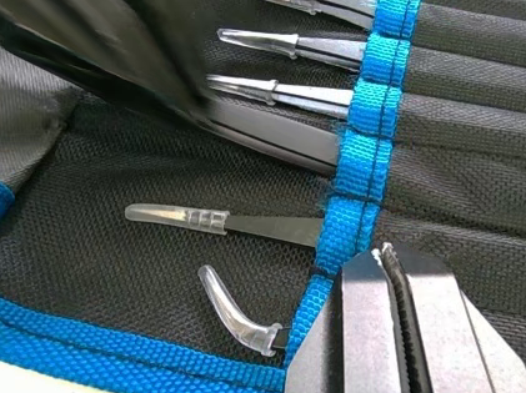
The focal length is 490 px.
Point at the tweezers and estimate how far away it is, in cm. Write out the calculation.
Position in the image: (344, 54)
Edge pixels: (224, 41), (363, 56)
Apparent size = sqrt((363 - 224)**2 + (56 - 41)**2) = 140 px
Physical size ~ 4.5 cm
Depth = focal length * physical size / apparent size = 490 * 4.5 / 140 = 15.8 cm
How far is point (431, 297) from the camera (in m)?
0.072
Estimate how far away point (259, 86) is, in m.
0.139
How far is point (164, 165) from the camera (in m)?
0.127
